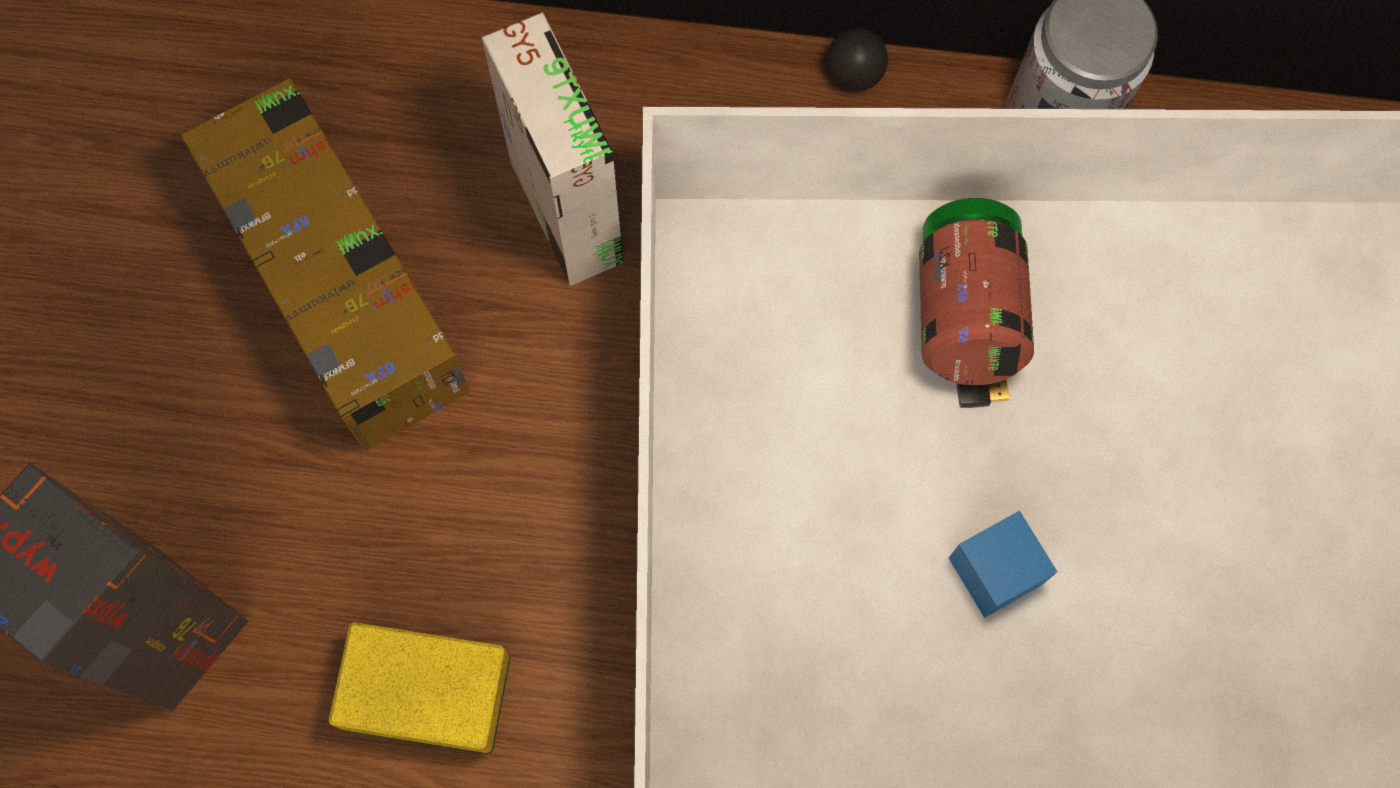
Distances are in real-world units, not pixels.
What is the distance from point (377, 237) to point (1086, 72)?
1.377ft

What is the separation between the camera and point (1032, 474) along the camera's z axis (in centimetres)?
100.0

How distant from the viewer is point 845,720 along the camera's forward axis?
0.956 m

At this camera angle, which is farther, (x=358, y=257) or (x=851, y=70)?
(x=851, y=70)

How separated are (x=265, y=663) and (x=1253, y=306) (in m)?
0.637

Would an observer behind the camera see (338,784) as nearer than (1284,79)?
Yes

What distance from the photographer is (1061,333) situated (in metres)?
1.026

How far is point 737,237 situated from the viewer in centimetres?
104.3

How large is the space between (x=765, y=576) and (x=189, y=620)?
0.325m

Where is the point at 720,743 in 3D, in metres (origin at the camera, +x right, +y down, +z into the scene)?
(0.012, 0.200, 0.952)

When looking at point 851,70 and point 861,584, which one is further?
point 851,70

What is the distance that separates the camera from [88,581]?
2.530 feet

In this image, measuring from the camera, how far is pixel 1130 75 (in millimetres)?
954

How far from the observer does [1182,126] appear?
951 mm

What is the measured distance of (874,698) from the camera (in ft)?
3.150

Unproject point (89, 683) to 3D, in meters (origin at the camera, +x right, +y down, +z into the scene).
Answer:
(-0.353, 0.168, 0.962)

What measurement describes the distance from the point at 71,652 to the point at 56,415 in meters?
0.268
